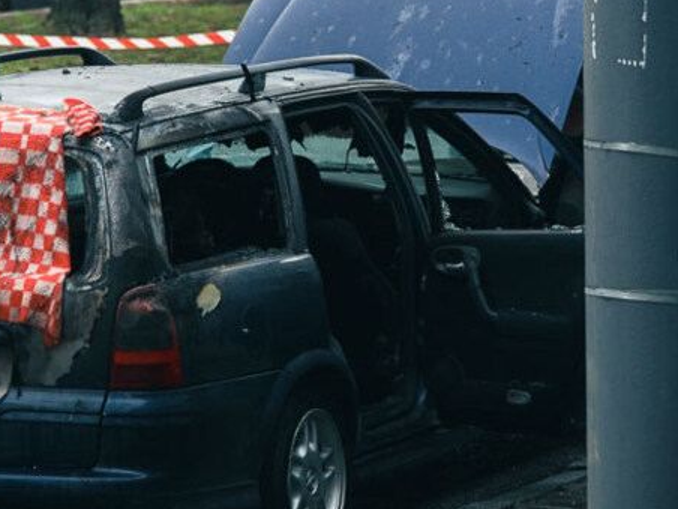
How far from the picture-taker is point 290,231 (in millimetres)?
7688

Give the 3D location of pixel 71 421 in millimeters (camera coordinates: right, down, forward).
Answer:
(-782, 486, 6999)

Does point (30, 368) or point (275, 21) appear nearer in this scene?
point (30, 368)

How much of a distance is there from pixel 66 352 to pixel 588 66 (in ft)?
5.86

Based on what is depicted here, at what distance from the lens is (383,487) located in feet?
28.7

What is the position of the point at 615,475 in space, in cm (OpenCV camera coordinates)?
(74, 59, 643)

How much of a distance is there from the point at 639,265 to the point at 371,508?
96.1 inches

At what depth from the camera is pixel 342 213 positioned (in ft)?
28.5

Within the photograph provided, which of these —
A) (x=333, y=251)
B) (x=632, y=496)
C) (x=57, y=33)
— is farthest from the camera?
(x=57, y=33)

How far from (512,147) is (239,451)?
16.6 ft

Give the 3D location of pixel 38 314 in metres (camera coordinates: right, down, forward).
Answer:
(-0.88, 0.17, 6.99)

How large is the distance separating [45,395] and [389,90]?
222cm

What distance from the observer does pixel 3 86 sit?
7.89 meters

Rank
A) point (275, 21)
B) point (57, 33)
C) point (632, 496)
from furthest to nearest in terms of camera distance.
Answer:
point (57, 33), point (275, 21), point (632, 496)

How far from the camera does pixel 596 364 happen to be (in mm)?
6427

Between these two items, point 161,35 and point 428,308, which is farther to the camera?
point 161,35

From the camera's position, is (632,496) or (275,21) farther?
(275,21)

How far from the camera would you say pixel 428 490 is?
872cm

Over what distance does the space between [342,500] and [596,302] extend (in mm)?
1639

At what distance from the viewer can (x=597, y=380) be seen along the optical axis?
6.43 meters

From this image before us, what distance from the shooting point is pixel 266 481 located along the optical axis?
24.1 ft

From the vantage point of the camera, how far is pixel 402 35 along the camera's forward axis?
13128 millimetres

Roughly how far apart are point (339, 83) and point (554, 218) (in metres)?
1.31
